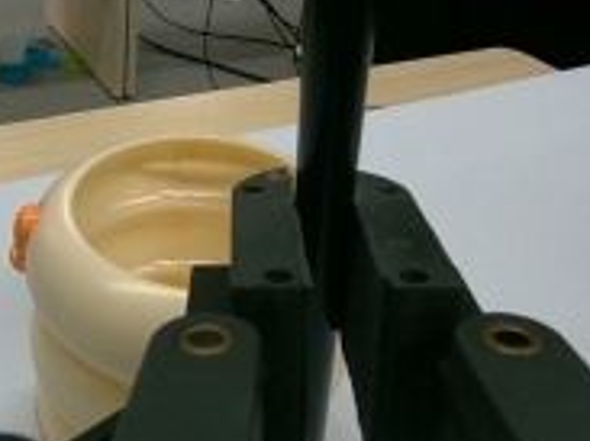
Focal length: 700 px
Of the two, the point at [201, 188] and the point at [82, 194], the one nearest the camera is the point at [82, 194].
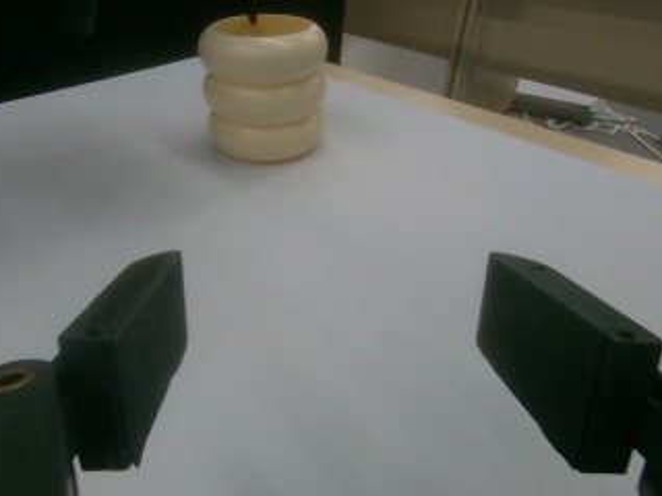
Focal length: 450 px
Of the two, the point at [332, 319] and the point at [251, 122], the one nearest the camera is the point at [332, 319].
